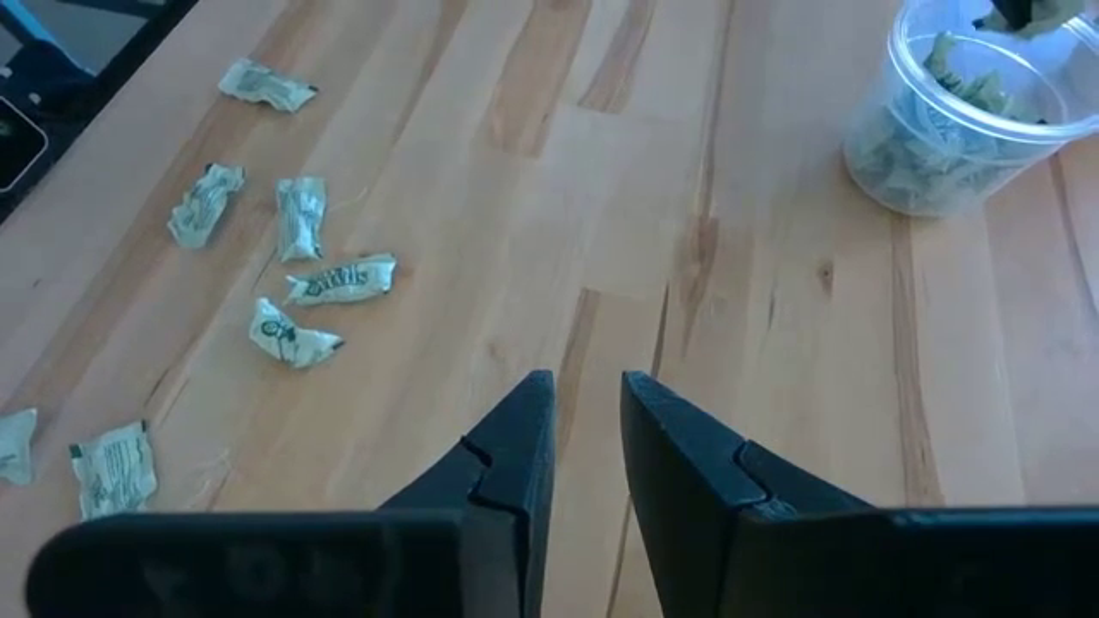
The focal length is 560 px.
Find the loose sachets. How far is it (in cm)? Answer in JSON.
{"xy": [318, 284], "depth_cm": 28.3}
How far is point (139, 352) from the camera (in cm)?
27.3
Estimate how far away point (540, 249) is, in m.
0.306
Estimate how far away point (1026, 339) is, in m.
0.288
